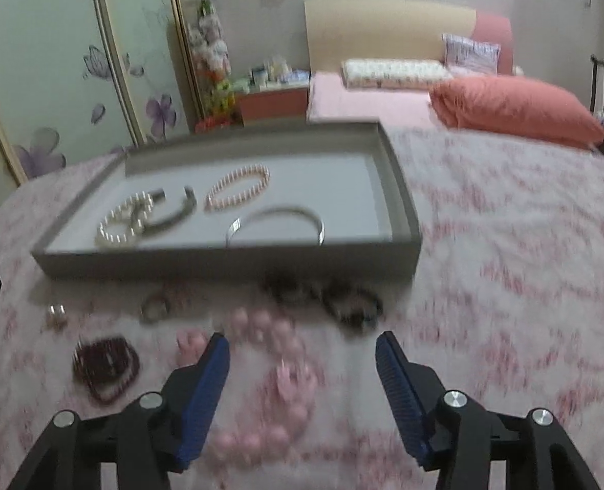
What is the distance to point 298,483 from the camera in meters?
0.108

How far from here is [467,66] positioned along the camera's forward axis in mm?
1613

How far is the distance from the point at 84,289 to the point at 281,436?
20.1cm

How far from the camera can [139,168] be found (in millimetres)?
361

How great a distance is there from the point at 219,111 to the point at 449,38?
64.51 inches

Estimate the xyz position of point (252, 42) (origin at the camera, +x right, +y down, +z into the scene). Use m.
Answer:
(-0.346, -1.414, 1.845)

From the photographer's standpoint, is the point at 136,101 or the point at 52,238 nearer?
the point at 52,238

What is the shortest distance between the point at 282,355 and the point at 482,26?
2.419 metres

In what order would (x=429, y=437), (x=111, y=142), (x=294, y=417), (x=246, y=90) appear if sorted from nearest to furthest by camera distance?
(x=429, y=437) < (x=294, y=417) < (x=111, y=142) < (x=246, y=90)

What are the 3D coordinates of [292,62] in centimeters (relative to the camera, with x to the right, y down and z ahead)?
(-7.1, -127.9, 193.2)

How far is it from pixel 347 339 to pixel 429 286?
0.064 metres

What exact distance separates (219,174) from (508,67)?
93.20 inches

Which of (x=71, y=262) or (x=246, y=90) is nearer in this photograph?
(x=71, y=262)

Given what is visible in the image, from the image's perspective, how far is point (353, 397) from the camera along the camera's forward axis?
13.8 centimetres

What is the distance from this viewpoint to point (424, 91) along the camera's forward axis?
150.7 centimetres

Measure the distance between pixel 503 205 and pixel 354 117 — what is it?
1.137m

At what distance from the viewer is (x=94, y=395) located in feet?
0.457

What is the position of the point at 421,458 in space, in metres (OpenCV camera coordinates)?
(0.030, 0.052, 0.061)

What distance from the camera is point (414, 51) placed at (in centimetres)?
172.6

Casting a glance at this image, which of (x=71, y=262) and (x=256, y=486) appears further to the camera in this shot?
(x=71, y=262)

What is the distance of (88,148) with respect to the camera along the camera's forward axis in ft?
3.666

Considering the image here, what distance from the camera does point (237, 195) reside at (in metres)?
0.288

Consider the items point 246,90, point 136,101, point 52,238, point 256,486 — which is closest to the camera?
point 256,486
